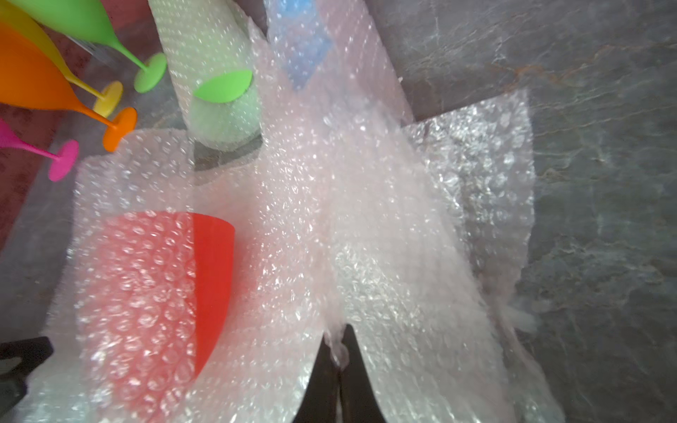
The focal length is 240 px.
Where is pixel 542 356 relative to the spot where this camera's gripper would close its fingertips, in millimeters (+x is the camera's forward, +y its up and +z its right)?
(40, -29, 118)

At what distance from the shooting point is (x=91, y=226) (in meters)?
0.15

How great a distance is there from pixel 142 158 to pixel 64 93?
284 millimetres

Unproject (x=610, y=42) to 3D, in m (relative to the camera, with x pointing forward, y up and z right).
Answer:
(0.169, 0.110, 0.198)

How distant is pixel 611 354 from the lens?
126mm

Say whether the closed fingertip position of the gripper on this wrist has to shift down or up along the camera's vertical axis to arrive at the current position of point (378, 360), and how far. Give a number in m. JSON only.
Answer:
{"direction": "down", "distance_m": 0.036}

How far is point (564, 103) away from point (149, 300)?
29.9 cm

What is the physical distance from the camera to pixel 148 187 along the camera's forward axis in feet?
0.52

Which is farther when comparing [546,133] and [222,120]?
[222,120]

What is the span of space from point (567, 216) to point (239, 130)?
279 mm

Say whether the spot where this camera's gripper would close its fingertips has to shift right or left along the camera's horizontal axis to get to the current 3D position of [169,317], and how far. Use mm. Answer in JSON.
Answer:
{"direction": "left", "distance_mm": 97}

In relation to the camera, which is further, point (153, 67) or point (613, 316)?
point (153, 67)

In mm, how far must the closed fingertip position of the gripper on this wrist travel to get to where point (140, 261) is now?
127

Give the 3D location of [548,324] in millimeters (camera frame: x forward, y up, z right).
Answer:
(138, -63, 125)

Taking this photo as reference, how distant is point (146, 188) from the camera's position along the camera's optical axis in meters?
0.16

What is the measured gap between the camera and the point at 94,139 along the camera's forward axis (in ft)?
1.32

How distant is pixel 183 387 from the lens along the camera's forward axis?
137mm

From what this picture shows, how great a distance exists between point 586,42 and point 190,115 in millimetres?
321

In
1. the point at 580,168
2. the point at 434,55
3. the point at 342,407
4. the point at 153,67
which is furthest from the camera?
the point at 153,67

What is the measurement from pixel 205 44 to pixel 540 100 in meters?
0.28

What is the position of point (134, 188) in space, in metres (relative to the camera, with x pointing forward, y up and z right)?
(0.156, 0.011, -0.131)

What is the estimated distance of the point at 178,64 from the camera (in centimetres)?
21.9

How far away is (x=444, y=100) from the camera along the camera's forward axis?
7.88 inches

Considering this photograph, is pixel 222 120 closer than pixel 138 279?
No

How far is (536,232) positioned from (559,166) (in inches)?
1.83

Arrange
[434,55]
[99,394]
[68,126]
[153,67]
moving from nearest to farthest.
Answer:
1. [99,394]
2. [434,55]
3. [153,67]
4. [68,126]

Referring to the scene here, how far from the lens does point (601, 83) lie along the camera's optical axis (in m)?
0.16
